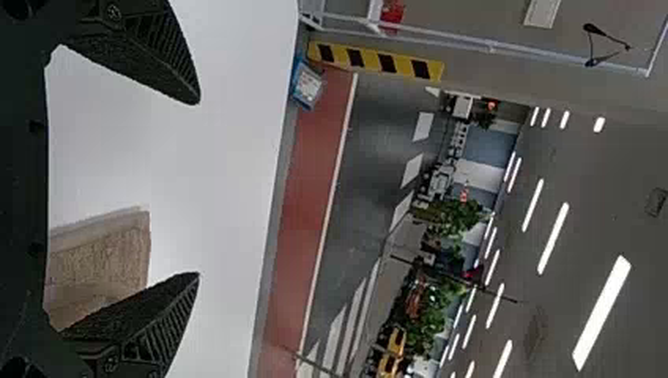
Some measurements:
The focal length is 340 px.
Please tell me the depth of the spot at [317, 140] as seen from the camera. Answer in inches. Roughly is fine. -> 105
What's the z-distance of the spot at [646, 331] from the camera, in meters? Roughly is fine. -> 2.66
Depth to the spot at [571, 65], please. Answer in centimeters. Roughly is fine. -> 152
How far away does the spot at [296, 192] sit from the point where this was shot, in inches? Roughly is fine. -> 102
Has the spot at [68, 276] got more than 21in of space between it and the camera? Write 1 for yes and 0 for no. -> 0
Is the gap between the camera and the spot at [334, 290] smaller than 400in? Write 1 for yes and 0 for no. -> 1
